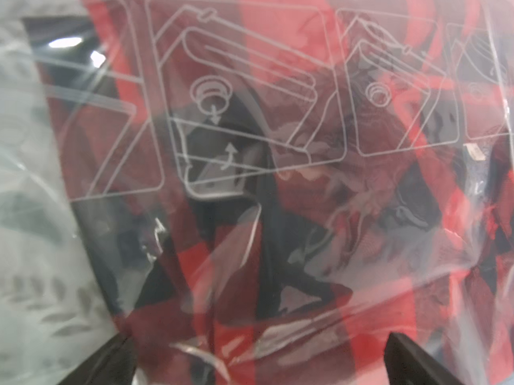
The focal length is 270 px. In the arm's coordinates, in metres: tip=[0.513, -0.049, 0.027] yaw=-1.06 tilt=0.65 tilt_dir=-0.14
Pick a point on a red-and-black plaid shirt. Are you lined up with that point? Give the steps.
Red-and-black plaid shirt: pixel (318, 165)
Going straight down, the gripper lands at: (256, 335)
Error right in the picture ≈ 0.026 m
Error up in the picture ≈ 0.063 m
Picture right, in the arm's axes = (cos(yaw), sin(yaw)) = (cos(-1.06), sin(-1.06)) = (0.489, -0.872)
Picture up, in the arm's axes = (-sin(yaw), cos(yaw)) = (0.872, 0.489)
Move = error right * picture right + error up * picture up = 0.026 * (0.489, -0.872) + 0.063 * (0.872, 0.489) = (0.068, 0.008) m
Target = tip + move = (0.513, -0.049) + (0.068, 0.008) = (0.581, -0.041) m
Length of the move = sqrt(0.068^2 + 0.008^2) = 0.068 m
Lined up (within 0.02 m)? 0.068 >= 0.02, so no
